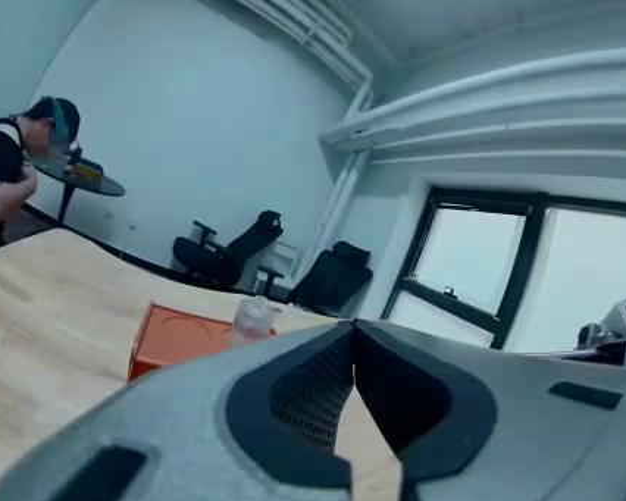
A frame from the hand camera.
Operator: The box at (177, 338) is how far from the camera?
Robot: 0.3 m
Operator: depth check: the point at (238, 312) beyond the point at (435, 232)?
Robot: no
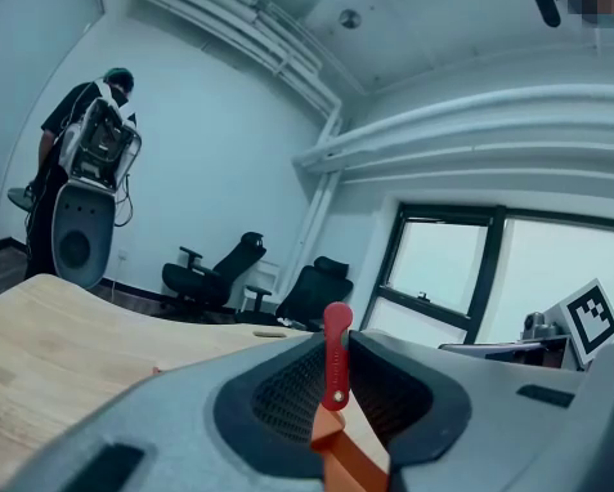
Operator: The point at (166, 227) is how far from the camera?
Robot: 1.7 m
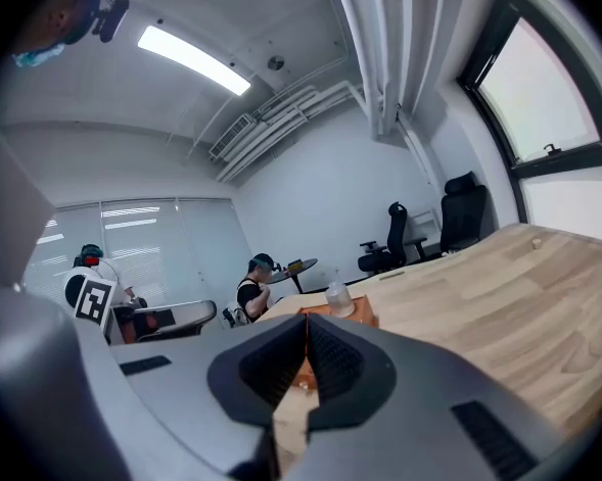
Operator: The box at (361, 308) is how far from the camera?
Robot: 0.4 m
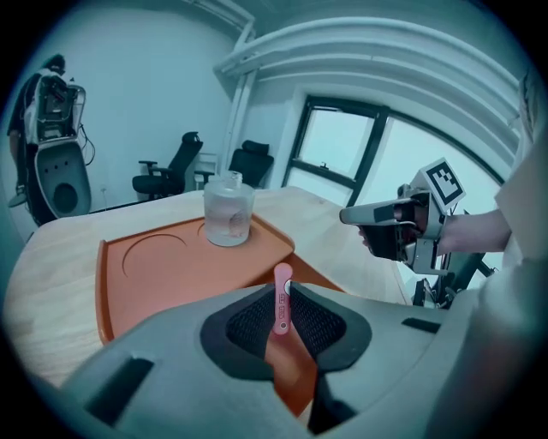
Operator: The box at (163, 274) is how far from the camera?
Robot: 0.1 m
